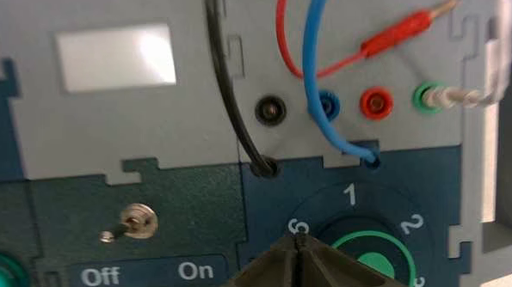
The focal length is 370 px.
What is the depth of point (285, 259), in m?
0.11
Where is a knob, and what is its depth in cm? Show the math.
Pixel: (377, 257)
Opposite edges: (334, 219), (414, 264)
Size in pixels = √((414 − 334)² + (264 − 219)²) = 92 px
Physical size ≈ 3.8 cm
Distance = focal length × physical size ÷ size in pixels = 370 × 3.8 ÷ 92 = 15.3 cm
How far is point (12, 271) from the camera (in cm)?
17.4
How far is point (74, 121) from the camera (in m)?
0.16
